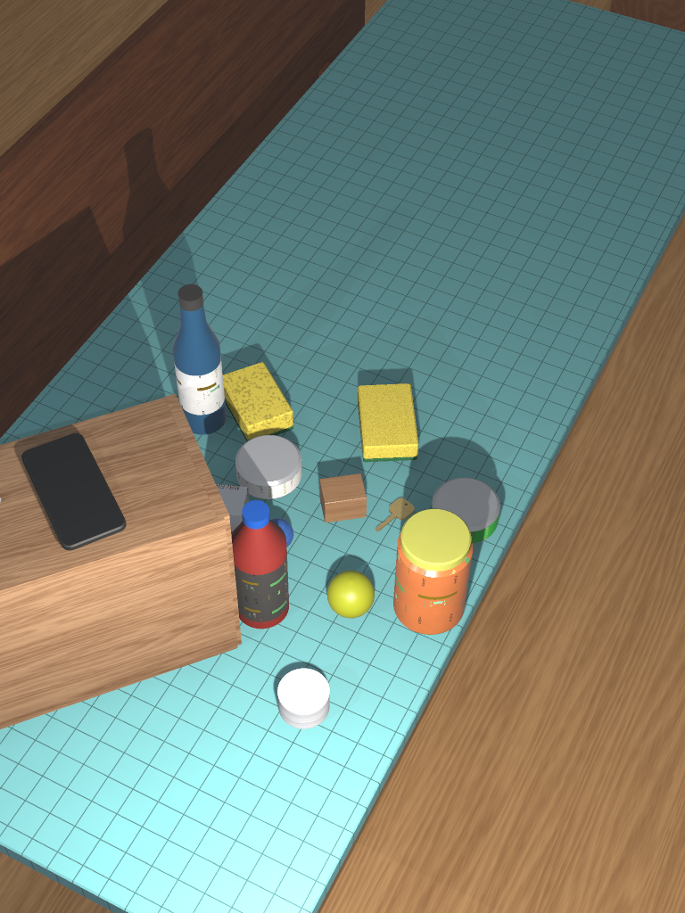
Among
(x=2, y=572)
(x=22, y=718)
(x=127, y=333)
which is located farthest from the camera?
(x=127, y=333)

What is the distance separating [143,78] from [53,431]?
2.564 feet

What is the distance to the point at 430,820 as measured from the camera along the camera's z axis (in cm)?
219.7

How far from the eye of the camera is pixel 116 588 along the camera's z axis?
1.38 meters

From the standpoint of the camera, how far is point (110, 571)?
136.0 centimetres

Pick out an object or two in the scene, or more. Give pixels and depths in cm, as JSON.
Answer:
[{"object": "ball", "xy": [350, 594], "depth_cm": 155.2}]

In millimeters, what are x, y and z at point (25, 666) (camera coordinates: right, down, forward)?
(-339, 225, 1424)

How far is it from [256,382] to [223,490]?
0.19m

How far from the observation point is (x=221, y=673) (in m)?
1.54

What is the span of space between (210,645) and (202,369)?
1.174 ft

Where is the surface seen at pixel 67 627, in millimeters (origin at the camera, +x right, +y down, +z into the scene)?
(-290, 180, 1402)

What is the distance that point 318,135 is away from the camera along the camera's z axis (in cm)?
218.4

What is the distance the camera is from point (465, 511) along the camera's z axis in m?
1.65

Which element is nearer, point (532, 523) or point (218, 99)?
point (218, 99)

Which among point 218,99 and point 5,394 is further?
point 218,99

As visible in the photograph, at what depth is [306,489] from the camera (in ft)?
5.63

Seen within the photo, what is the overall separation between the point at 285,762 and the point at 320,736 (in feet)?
0.16

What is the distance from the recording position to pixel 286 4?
2357 mm
